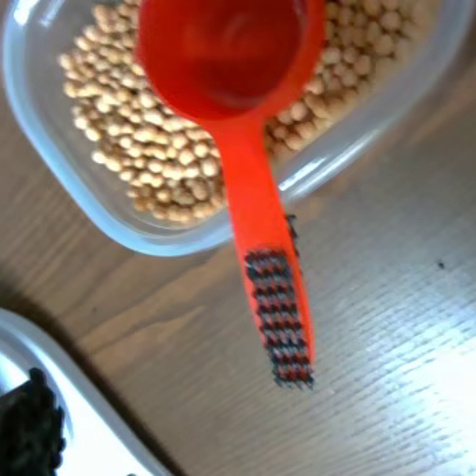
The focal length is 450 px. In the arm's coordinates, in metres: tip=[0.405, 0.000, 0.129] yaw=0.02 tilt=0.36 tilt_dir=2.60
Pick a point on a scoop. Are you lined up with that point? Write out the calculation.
Scoop: at (228, 50)
Going straight down, the gripper lands at: (347, 252)
Gap right in the image ≈ -0.040 m
Gap up in the image ≈ 0.088 m
Image right, in the arm's axes = (cos(yaw), sin(yaw)) = (cos(0.02), sin(0.02)) = (1.000, 0.020)
Image up, in the arm's axes = (-sin(yaw), cos(yaw)) = (-0.020, 1.000)
Move = gap right × image right + gap up × image up = -0.040 × (1.000, 0.020) + 0.088 × (-0.020, 1.000) = (-0.042, 0.087) m
Goal = tip + move = (0.405, 0.000) + (-0.042, 0.087) = (0.363, 0.087) m
Length of the move = √((-0.042)² + 0.087²) = 0.097 m
Lined up (within 0.02 m)? 0.097 ≥ 0.02, so no
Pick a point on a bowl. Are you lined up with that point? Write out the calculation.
Bowl: at (44, 22)
Going straight down, the gripper lands at: (347, 252)
Gap right in the image ≈ -0.107 m
Gap up in the image ≈ 0.098 m
Image right, in the arm's axes = (cos(yaw), sin(yaw)) = (cos(0.02), sin(0.02)) = (1.000, 0.020)
Image up, in the arm's axes = (-sin(yaw), cos(yaw)) = (-0.020, 1.000)
Move = gap right × image right + gap up × image up = -0.107 × (1.000, 0.020) + 0.098 × (-0.020, 1.000) = (-0.109, 0.096) m
Goal = tip + move = (0.405, 0.000) + (-0.109, 0.096) = (0.296, 0.096) m
Length of the move = √((-0.109)² + 0.096²) = 0.145 m
Lined up (within 0.02 m)? 0.145 ≥ 0.02, so no
